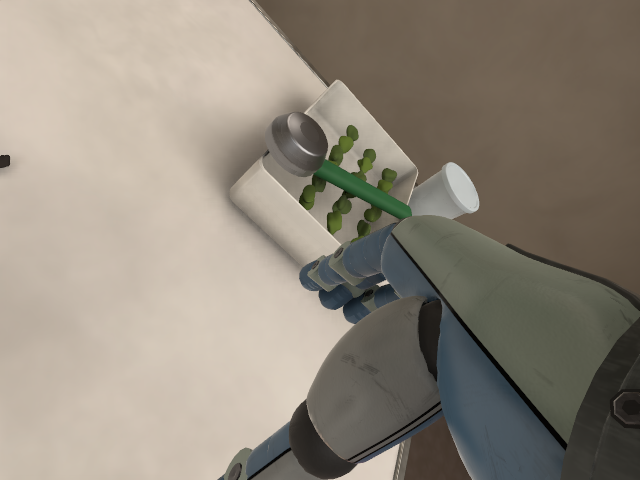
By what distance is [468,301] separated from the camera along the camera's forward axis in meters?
0.068

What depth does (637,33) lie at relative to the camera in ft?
4.966

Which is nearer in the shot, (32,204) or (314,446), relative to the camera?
(314,446)

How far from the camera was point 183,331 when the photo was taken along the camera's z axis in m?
0.333

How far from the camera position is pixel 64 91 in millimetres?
352

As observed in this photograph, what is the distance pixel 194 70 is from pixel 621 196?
222.7 cm

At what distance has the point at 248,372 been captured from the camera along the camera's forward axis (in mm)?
357

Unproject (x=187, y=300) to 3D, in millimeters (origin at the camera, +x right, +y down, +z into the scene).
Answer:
(-121, 55, 347)

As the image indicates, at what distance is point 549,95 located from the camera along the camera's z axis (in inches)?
69.09

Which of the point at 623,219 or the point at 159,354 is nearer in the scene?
the point at 159,354

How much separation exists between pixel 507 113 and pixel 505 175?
1.142 ft

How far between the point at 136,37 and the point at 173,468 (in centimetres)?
44.3

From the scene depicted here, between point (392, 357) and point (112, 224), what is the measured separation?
1.067 ft

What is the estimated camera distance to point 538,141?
6.224 ft

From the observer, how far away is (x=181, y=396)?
311 mm

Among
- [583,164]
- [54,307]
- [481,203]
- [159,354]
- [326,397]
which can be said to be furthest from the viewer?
[481,203]

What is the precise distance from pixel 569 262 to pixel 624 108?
3.057 ft

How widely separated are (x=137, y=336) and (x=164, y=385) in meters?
0.045

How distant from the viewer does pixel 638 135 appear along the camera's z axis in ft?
5.680

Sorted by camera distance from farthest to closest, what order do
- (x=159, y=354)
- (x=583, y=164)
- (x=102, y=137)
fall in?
(x=583, y=164) → (x=102, y=137) → (x=159, y=354)

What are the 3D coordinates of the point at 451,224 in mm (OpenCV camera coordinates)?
(36, -4, 103)

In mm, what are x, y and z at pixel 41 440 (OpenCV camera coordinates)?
(-181, 130, 246)

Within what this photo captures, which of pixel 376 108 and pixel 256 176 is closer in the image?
pixel 256 176
